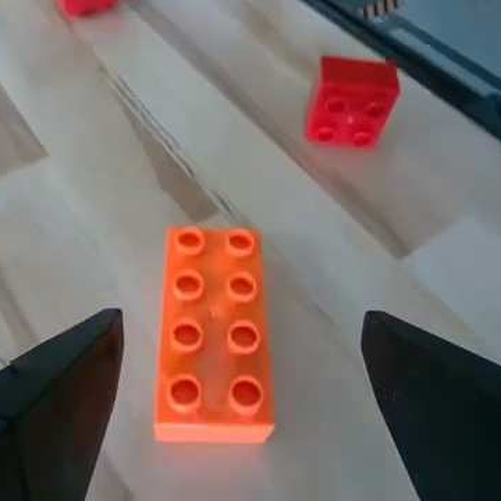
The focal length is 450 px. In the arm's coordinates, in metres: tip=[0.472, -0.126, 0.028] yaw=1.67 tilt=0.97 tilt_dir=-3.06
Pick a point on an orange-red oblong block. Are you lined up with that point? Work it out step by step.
Orange-red oblong block: at (213, 334)
Going straight down, the gripper lands at: (246, 359)
Gap right in the picture: about -0.009 m
Gap up in the picture: about 0.007 m
Picture right, in the arm's axes = (cos(yaw), sin(yaw)) = (cos(1.67), sin(1.67)) = (-0.099, 0.995)
Picture up, in the arm's axes = (-sin(yaw), cos(yaw)) = (-0.995, -0.099)
Move = gap right * picture right + gap up * picture up = -0.009 * (-0.099, 0.995) + 0.007 * (-0.995, -0.099) = (-0.006, -0.010) m
Target = tip + move = (0.472, -0.126) + (-0.006, -0.010) = (0.466, -0.136) m
Distance to move = sqrt((-0.006)^2 + (-0.010)^2) = 0.012 m
Lined up (within 0.02 m)? 0.012 < 0.02, so yes
